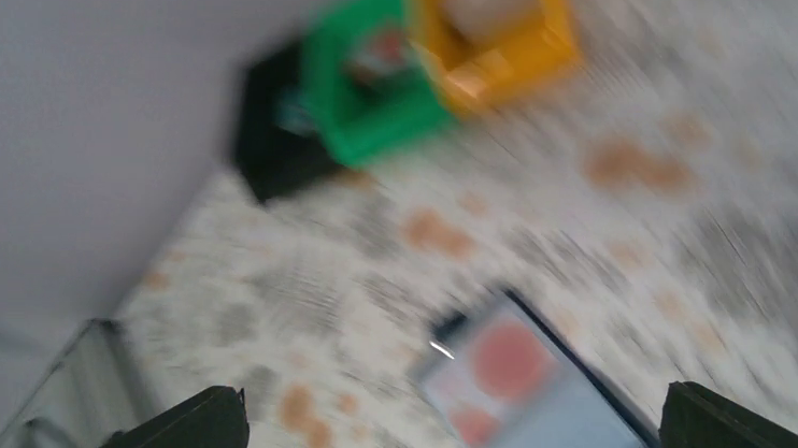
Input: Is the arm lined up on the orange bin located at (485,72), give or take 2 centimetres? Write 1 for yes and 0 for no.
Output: 0
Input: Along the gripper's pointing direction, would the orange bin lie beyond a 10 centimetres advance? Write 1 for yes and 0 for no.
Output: 1
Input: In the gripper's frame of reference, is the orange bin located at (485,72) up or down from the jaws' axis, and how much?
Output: up: 3.6 centimetres
